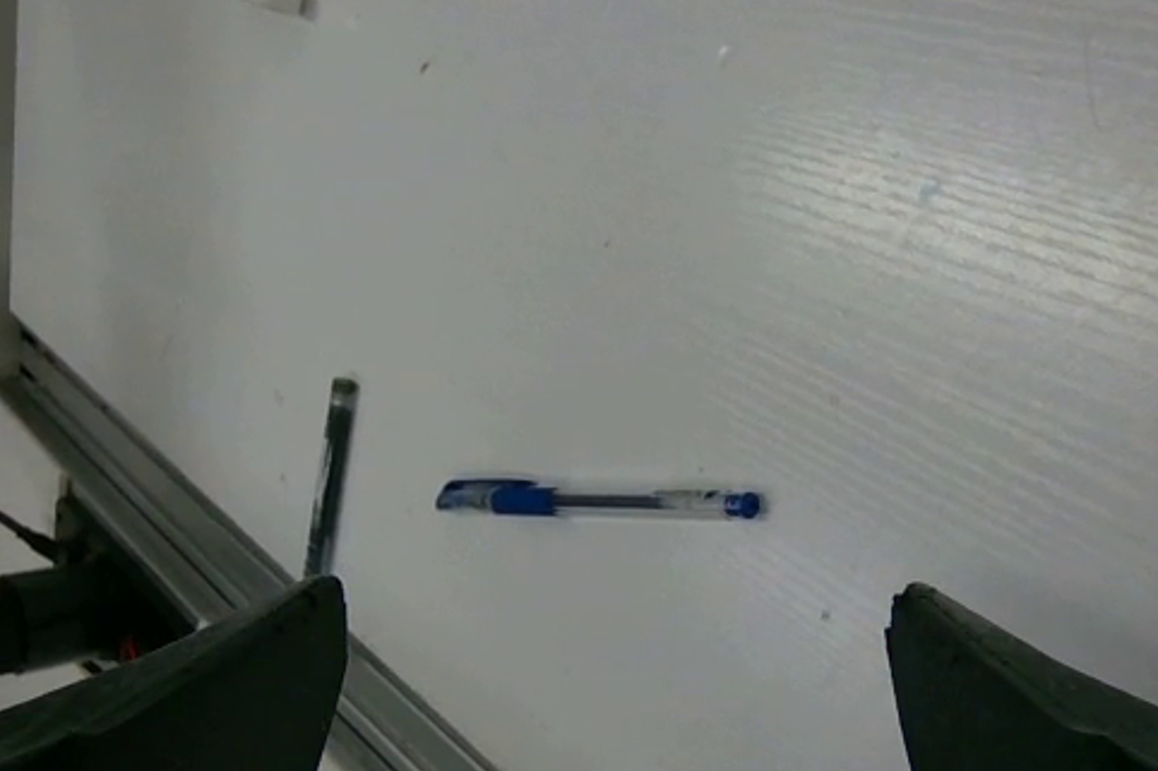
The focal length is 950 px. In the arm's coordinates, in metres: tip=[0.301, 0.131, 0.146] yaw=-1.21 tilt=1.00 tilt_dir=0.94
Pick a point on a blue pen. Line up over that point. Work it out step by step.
Blue pen: pixel (498, 498)
Where the gripper would land: (950, 520)
Error right in the image ≈ -0.170 m
Error up in the image ≈ -0.005 m (measured parallel to the ground, though from here the point appears above the landing spot)
Image right, in the arm's axes = (cos(yaw), sin(yaw)) = (cos(-1.21), sin(-1.21)) = (0.353, -0.936)
Image up, in the arm's axes = (-sin(yaw), cos(yaw)) = (0.936, 0.353)
Move = error right × image right + error up × image up = -0.170 × (0.353, -0.936) + (-0.005) × (0.936, 0.353) = (-0.065, 0.157) m
Goal = tip + move = (0.301, 0.131) + (-0.065, 0.157) = (0.236, 0.288) m
Length of the move = √((-0.065)² + 0.157²) = 0.170 m
Lined up before the move (within 0.02 m)? 0.170 ≥ 0.02, so no
